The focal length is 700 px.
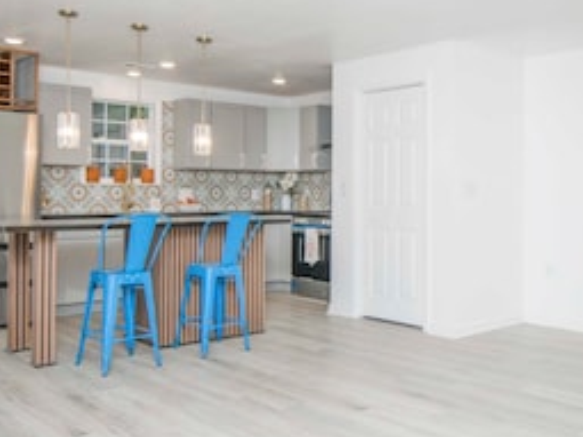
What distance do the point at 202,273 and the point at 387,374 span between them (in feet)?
4.84

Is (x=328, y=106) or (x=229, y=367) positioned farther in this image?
(x=328, y=106)

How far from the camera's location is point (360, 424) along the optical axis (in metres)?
3.44

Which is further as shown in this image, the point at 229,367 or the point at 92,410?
the point at 229,367

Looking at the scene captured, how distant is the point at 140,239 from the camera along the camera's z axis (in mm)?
4582

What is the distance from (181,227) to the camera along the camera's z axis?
539 centimetres

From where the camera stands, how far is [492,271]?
5.90 metres

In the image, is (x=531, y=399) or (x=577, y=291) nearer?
(x=531, y=399)

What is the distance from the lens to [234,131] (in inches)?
321

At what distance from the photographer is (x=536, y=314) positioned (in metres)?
6.08

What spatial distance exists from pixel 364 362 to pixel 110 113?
4.26 m

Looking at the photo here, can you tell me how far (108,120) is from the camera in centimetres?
748

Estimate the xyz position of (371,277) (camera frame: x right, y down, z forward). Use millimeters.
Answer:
(725, 523, 6223)

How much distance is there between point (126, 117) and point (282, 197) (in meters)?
2.27

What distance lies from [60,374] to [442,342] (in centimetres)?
273

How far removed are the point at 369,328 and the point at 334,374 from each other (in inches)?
58.7

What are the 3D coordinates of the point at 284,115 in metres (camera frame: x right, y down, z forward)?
(-0.07, -1.29, 8.64)

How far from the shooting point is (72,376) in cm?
440

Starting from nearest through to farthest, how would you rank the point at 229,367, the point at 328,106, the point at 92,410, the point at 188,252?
1. the point at 92,410
2. the point at 229,367
3. the point at 188,252
4. the point at 328,106

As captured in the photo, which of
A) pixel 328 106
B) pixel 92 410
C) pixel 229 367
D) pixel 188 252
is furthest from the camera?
pixel 328 106

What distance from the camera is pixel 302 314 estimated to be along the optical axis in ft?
21.6

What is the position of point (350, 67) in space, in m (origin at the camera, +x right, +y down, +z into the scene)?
(0.55, -1.39, 6.30)

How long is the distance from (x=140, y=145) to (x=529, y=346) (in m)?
3.20
